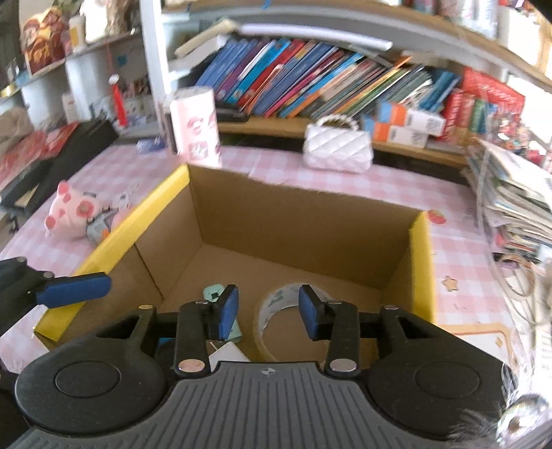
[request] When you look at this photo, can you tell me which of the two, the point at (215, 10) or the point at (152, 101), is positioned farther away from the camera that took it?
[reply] point at (152, 101)
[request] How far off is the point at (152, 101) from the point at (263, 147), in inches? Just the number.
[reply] 16.5
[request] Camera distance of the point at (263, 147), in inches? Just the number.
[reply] 21.8
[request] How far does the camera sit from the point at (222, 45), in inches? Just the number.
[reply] 17.8
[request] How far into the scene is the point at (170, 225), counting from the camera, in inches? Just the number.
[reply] 9.9
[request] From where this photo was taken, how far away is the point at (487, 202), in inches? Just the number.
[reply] 11.8
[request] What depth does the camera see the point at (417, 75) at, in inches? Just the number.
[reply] 16.0
